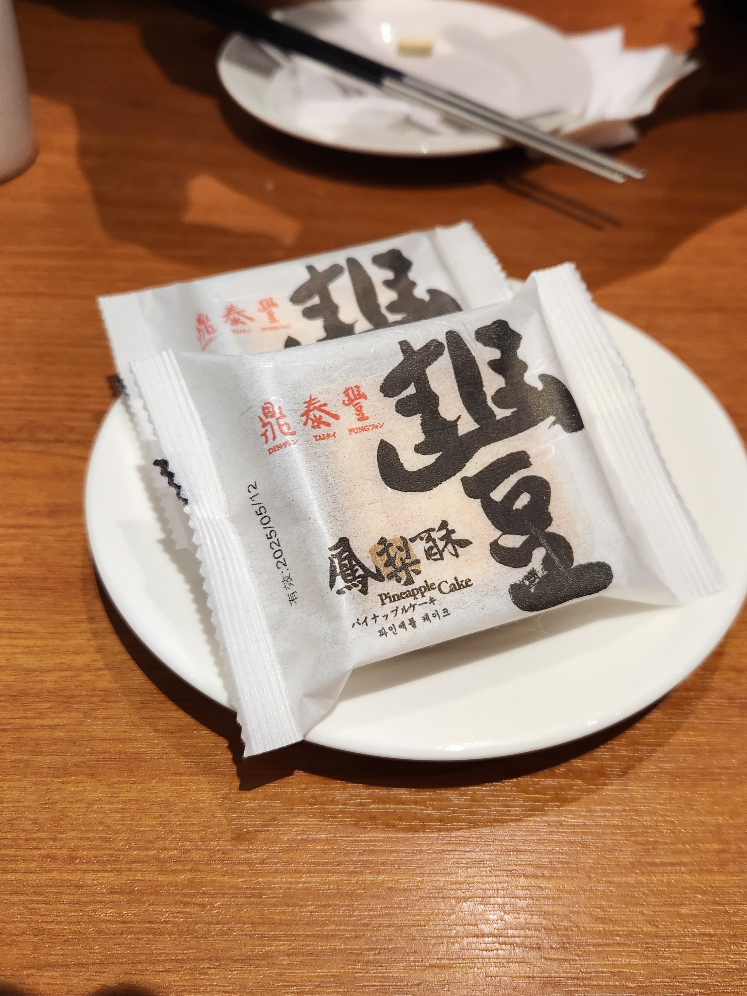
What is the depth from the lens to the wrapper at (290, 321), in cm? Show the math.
Edges: (128, 411), (510, 292)
Physical size across the line of sight: about 10.2 cm
Size in pixels = sqrt((510 - 128)^2 + (411 - 292)^2) = 400 px
Focal length: about 880 px
Depth = focal length * physical size / size in pixels = 880 * 10.2 / 400 = 22.4 cm
